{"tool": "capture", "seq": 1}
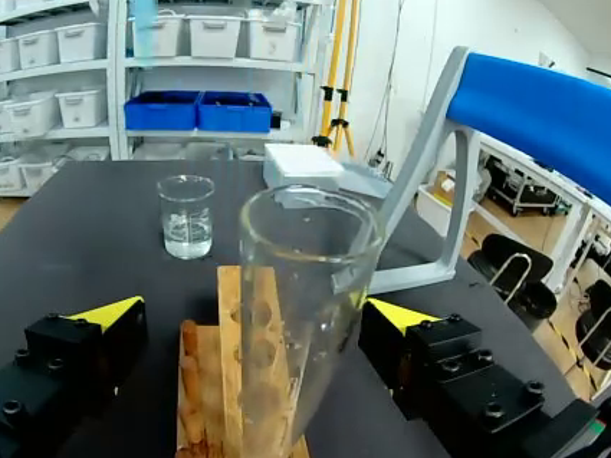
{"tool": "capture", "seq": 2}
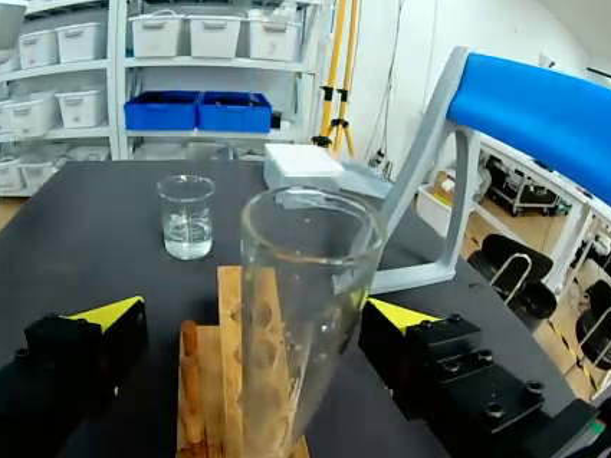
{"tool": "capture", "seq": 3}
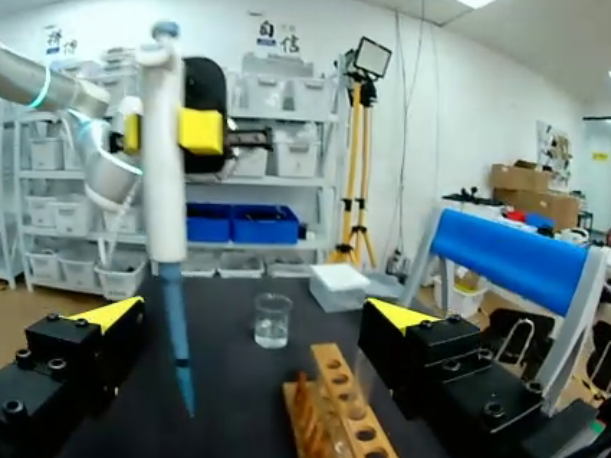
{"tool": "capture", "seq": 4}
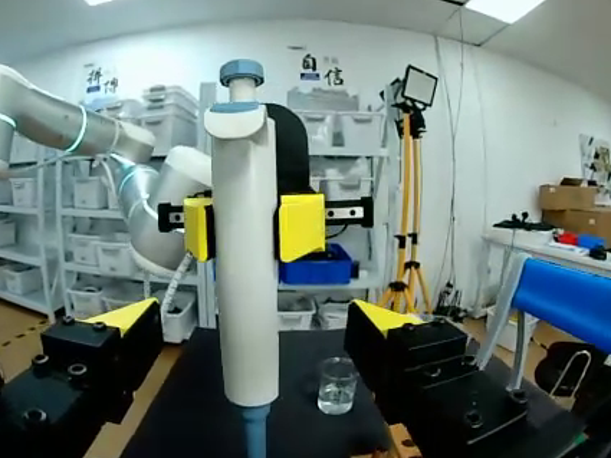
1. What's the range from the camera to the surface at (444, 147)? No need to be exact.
The depth is 96 inches.
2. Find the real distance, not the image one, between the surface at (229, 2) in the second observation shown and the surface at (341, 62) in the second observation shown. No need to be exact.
The distance is about 37 inches.
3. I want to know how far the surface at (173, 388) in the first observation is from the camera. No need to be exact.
The camera is 8 inches from the surface at (173, 388) in the first observation.
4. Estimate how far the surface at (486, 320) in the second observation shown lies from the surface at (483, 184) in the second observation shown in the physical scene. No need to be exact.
I'd say 108 inches.
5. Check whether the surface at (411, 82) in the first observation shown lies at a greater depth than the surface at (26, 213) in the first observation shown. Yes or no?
Yes.
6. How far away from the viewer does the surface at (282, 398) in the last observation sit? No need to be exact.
Around 19 inches.
